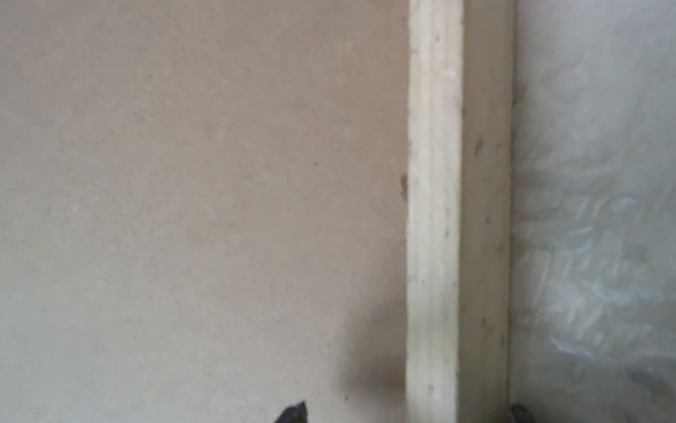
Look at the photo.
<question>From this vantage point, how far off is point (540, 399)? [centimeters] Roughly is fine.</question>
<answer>Depth: 9 centimeters.</answer>
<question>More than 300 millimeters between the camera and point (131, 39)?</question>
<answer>No.</answer>
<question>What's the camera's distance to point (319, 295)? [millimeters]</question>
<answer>It's roughly 118 millimeters from the lens.</answer>
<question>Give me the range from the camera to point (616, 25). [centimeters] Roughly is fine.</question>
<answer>7 centimeters.</answer>
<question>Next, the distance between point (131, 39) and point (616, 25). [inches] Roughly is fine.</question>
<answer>Roughly 5 inches.</answer>
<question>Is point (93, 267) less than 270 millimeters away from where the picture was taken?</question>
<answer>Yes.</answer>
